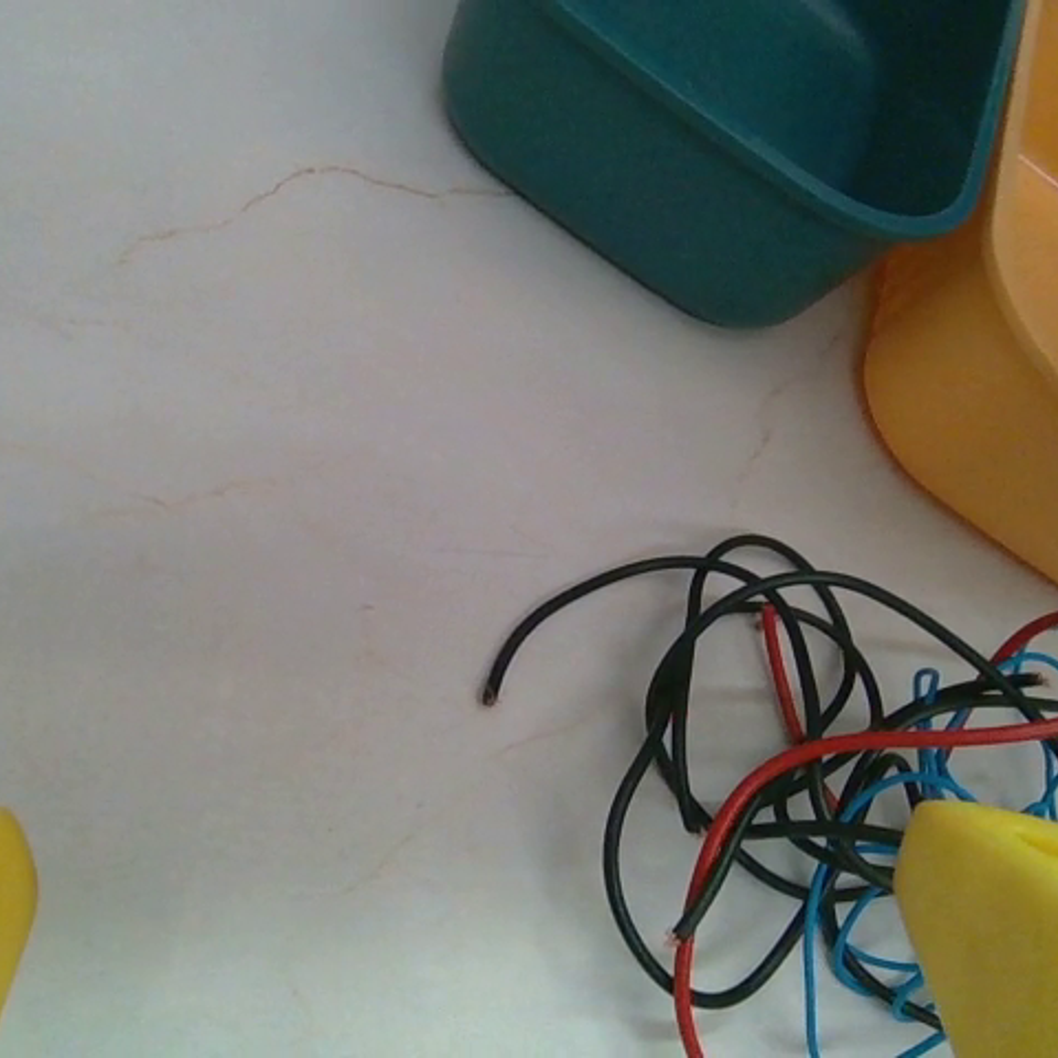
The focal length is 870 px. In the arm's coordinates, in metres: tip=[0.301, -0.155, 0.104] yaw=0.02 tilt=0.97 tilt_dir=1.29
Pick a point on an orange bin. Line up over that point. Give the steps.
Orange bin: pixel (1008, 362)
Where the gripper would land: (283, 898)
Gap right in the image ≈ 0.175 m
Gap up in the image ≈ 0.133 m
Image right, in the arm's axes = (cos(yaw), sin(yaw)) = (cos(0.02), sin(0.02)) = (1.000, 0.020)
Image up, in the arm's axes = (-sin(yaw), cos(yaw)) = (-0.020, 1.000)
Move = gap right * image right + gap up * image up = 0.175 * (1.000, 0.020) + 0.133 * (-0.020, 1.000) = (0.172, 0.137) m
Target = tip + move = (0.301, -0.155) + (0.172, 0.137) = (0.473, -0.018) m
Distance to move = sqrt(0.172^2 + 0.137^2) = 0.220 m
Lined up already (within 0.02 m)? 0.220 >= 0.02, so no
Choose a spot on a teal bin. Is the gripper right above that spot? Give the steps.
Teal bin: pixel (739, 148)
Where the gripper would land: (283, 898)
Gap right in the image ≈ 0.084 m
Gap up in the image ≈ 0.167 m
Image right, in the arm's axes = (cos(yaw), sin(yaw)) = (cos(0.02), sin(0.02)) = (1.000, 0.020)
Image up, in the arm's axes = (-sin(yaw), cos(yaw)) = (-0.020, 1.000)
Move = gap right * image right + gap up * image up = 0.084 * (1.000, 0.020) + 0.167 * (-0.020, 1.000) = (0.081, 0.169) m
Target = tip + move = (0.301, -0.155) + (0.081, 0.169) = (0.382, 0.014) m
Distance to move = sqrt(0.081^2 + 0.169^2) = 0.187 m
Lined up (within 0.02 m)? 0.187 >= 0.02, so no
